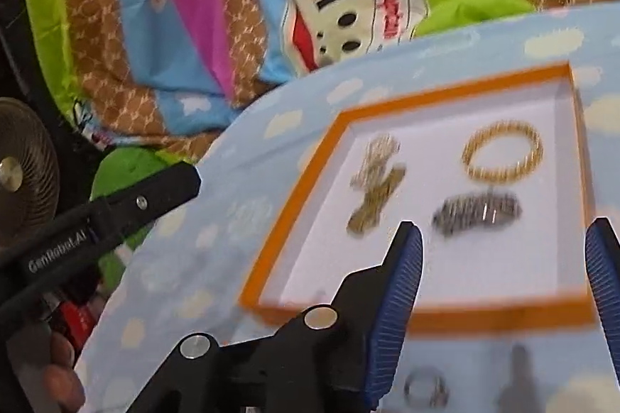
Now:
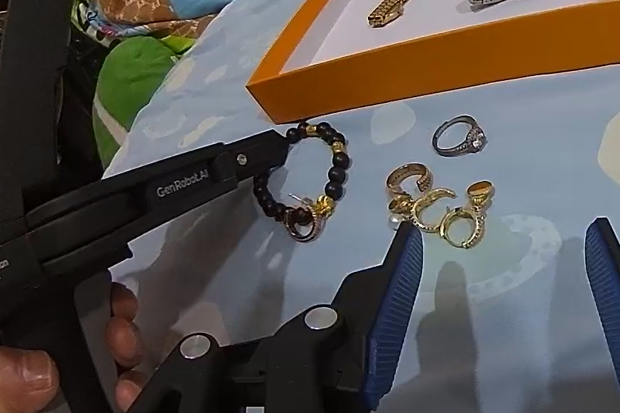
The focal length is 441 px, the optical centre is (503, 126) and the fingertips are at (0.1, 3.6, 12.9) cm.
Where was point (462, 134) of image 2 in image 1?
[429, 387]
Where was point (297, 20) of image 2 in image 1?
[282, 222]
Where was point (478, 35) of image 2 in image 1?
[439, 315]
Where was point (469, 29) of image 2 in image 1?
[435, 312]
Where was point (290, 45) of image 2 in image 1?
[274, 252]
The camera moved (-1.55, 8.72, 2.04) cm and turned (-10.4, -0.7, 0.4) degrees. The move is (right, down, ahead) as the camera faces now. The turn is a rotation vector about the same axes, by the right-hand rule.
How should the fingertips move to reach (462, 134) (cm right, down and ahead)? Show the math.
Match in image 1: (429, 387)
Lens distortion: too large to triangulate
Depth by eye: about 18.2 cm
Right of the camera = (x - centre x) * depth / focal length = (462 - 503) * 18.2 / 441 = -1.7 cm
Down from the camera = (y - centre y) * depth / focal length = (134 - 126) * 18.2 / 441 = 0.3 cm
Offset = (right, down, depth) - fingertips = (-1.7, 0.3, 18.2) - (0.1, 3.6, 12.9) = (-1.8, -3.3, 5.3) cm
Between the fingers? no
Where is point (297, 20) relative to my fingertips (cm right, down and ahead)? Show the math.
Match in image 1: (282, 222)
Lens distortion: too large to triangulate
Depth by eye: about 26.0 cm
Right of the camera: about -13.5 cm
Down from the camera: about -6.9 cm
Offset = (right, down, depth) - fingertips = (-13.5, -6.9, 26.0) - (0.1, 3.6, 12.9) = (-13.6, -10.5, 13.1) cm
Between the fingers? no
